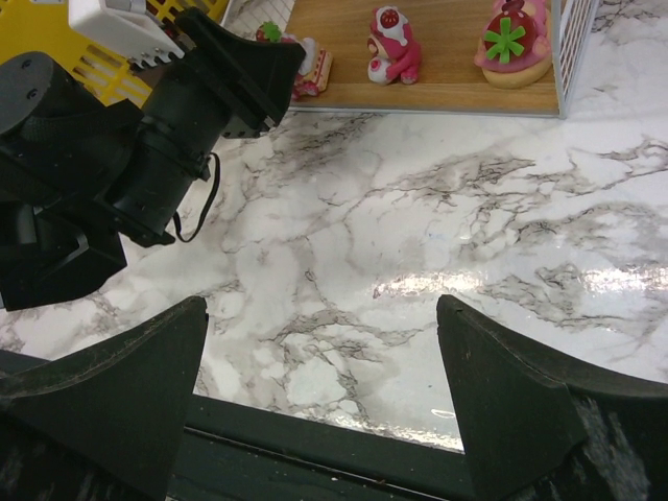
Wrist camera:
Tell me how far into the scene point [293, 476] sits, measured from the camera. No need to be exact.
Looks like 0.34 meters.

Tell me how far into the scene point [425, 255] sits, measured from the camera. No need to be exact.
Looks like 0.32 meters.

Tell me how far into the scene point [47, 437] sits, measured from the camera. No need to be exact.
Looks like 0.07 meters.

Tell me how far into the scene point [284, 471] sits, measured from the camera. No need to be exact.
Looks like 0.35 meters.

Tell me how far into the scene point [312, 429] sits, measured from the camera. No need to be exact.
Looks like 0.34 meters.

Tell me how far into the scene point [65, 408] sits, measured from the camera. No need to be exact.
Looks like 0.07 meters.

